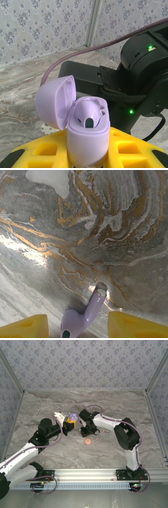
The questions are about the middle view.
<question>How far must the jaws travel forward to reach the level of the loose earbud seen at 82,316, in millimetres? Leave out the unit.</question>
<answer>11</answer>
